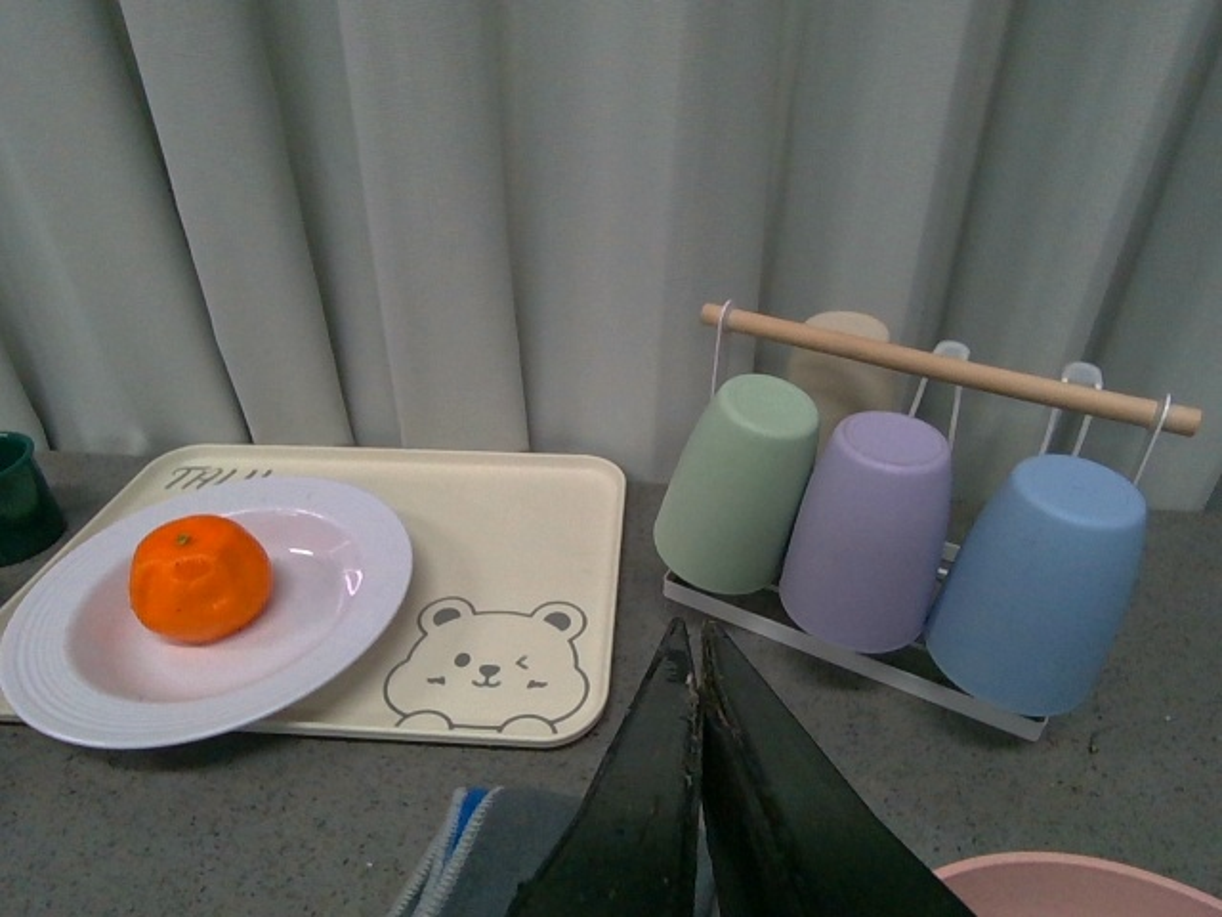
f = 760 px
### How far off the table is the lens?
The camera is 34.1 cm above the table.

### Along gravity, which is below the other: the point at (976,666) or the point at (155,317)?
Of the point at (976,666) and the point at (155,317), the point at (976,666) is lower.

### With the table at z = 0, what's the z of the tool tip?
To bring its tips level with the table, the hand must descend 26.8 cm.

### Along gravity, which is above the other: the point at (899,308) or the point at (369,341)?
Of the point at (899,308) and the point at (369,341), the point at (899,308) is higher.

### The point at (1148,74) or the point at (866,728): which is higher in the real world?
The one that's higher is the point at (1148,74).

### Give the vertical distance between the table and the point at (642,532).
Measured up from the table, the point at (642,532) is at 0.0 cm.

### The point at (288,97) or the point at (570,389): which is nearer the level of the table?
The one that's lower is the point at (570,389).

